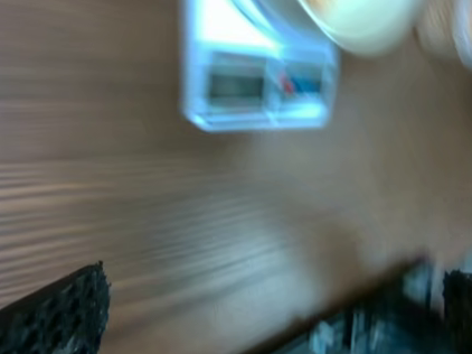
- fingers to the white scale seen at (260,72) forward along the approach axis: 23.1 centimeters
- required vertical end effector shift to the white scale seen at (260,72), wrist frame: 0.3 centimeters up
- required lateral move for the white scale seen at (260,72): left
